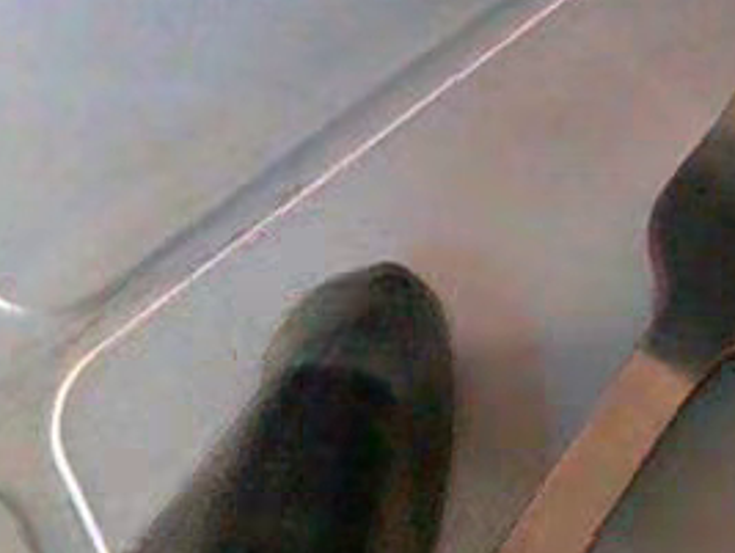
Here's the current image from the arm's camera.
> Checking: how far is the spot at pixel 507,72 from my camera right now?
Roughly 12.2 centimetres
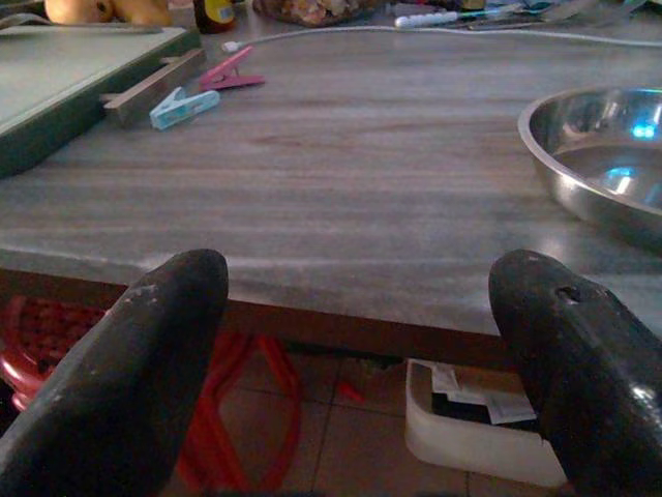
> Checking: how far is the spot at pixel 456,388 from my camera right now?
Roughly 65.0 centimetres
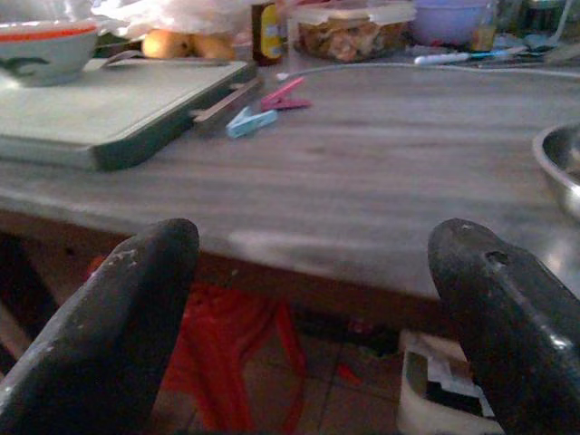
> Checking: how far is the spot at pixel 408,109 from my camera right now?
Roughly 36.2 centimetres
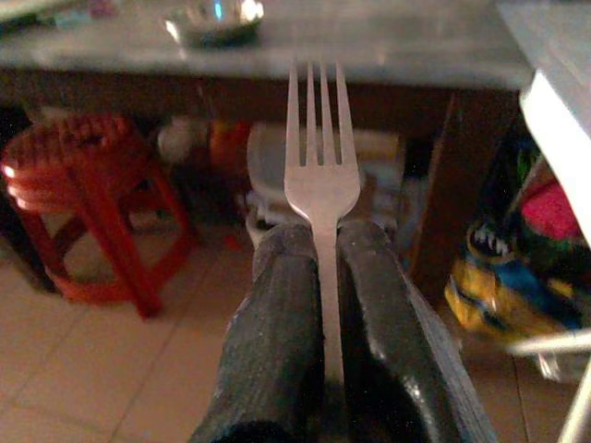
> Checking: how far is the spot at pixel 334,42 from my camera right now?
Roughly 51.9 centimetres
